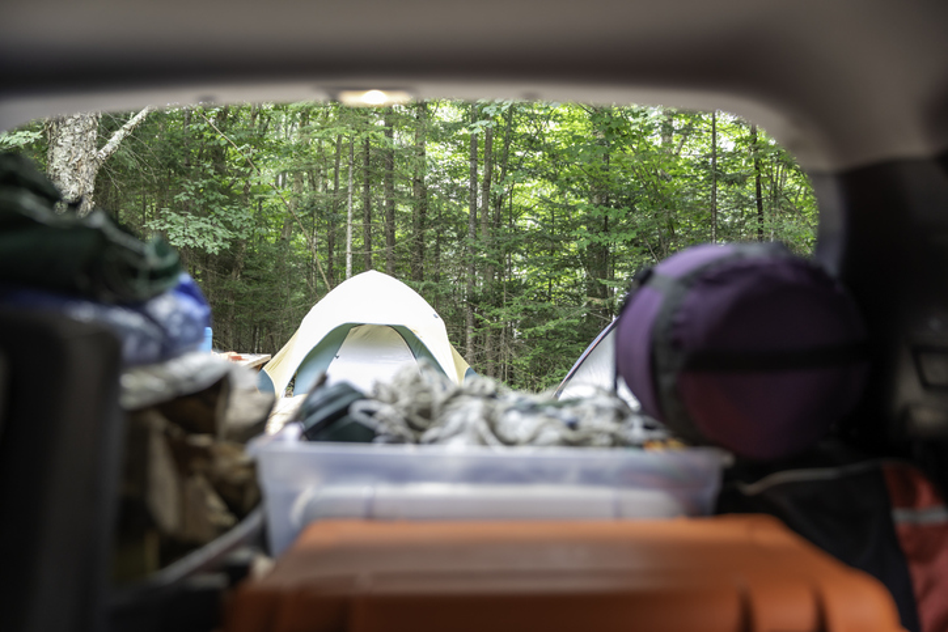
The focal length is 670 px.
- sensor-to-clear plastic storage bin distance (mm): 640
- sensor-to-point x=554, y=467 distance (mm): 637
- sensor-to-purple rolled sleeping bag distance (mm): 645
- sensor-to-point x=863, y=237 distance (mm): 745
- sensor-to-point x=59, y=339 distance (mm): 511
- sensor-to-point x=321, y=470 distance (mm): 631
